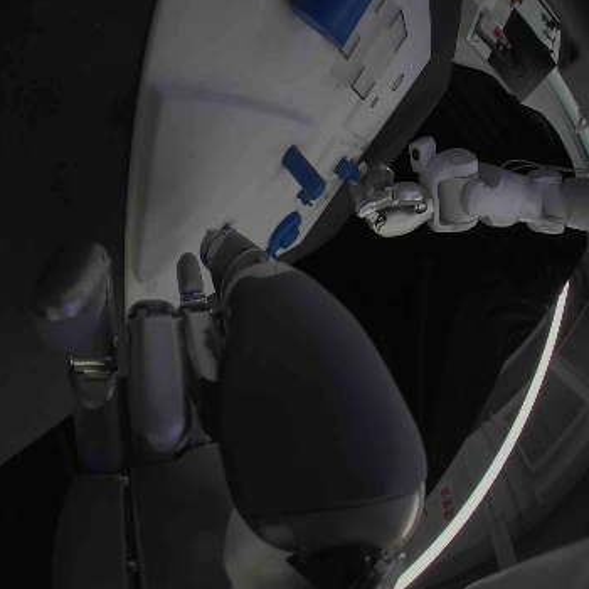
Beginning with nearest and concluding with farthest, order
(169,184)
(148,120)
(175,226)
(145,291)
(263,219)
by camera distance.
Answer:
1. (148,120)
2. (169,184)
3. (175,226)
4. (145,291)
5. (263,219)

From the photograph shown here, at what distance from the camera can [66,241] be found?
0.248 ft

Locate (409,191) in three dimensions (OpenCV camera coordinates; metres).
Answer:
(0.177, -0.123, 0.313)

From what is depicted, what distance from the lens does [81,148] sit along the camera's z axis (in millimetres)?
59

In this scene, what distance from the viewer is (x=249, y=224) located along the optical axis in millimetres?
207

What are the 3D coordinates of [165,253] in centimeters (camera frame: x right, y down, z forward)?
(-7.8, -2.1, 12.3)

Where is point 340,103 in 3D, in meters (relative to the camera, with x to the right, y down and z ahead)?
(0.051, -0.146, 0.191)

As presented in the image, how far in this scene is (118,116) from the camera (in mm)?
66

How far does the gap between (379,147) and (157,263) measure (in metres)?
0.45

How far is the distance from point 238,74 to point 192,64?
0.03 meters

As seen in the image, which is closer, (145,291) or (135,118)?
(135,118)

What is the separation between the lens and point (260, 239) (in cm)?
27.0

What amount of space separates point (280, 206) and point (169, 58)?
18.4 cm

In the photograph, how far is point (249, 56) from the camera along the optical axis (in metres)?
0.09

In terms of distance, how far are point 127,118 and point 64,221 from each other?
51mm

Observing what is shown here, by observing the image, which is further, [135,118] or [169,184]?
[169,184]

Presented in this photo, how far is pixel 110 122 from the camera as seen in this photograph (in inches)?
2.53

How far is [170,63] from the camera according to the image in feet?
0.20

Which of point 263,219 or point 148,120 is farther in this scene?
point 263,219

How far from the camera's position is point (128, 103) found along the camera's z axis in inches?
2.60

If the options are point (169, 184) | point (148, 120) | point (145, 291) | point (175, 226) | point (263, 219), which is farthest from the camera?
point (263, 219)

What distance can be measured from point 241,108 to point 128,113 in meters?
0.05

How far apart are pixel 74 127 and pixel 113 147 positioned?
0.02 meters
